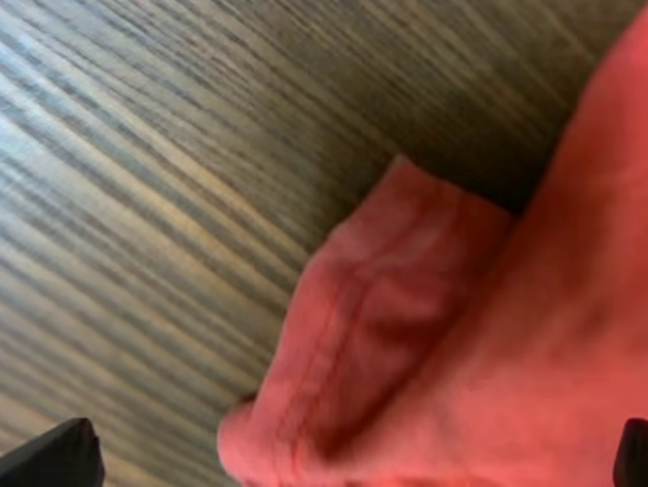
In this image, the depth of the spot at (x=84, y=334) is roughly 13.0 cm.
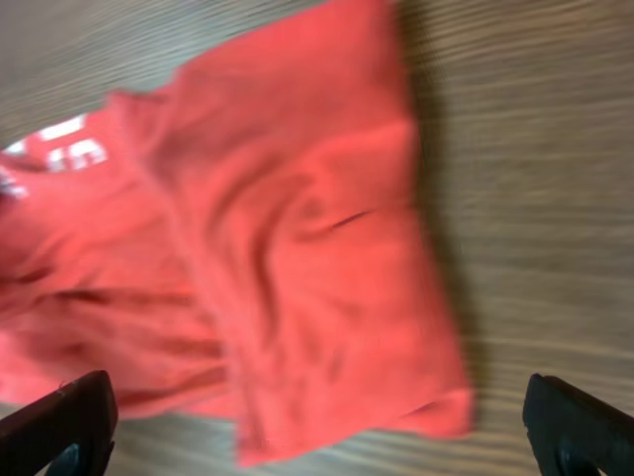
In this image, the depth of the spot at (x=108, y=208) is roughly 28.4 cm.
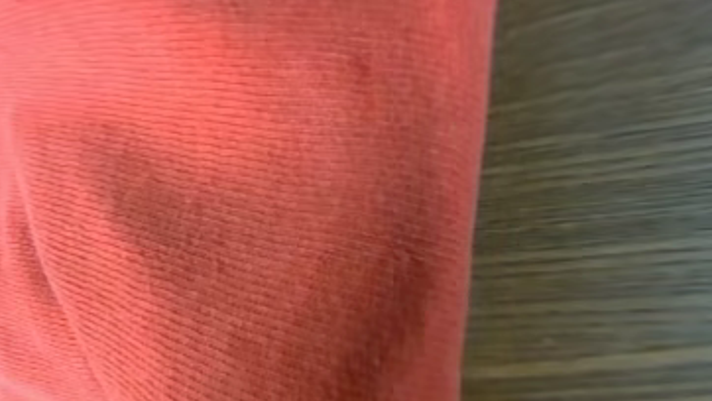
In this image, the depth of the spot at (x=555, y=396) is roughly 16.0 cm.
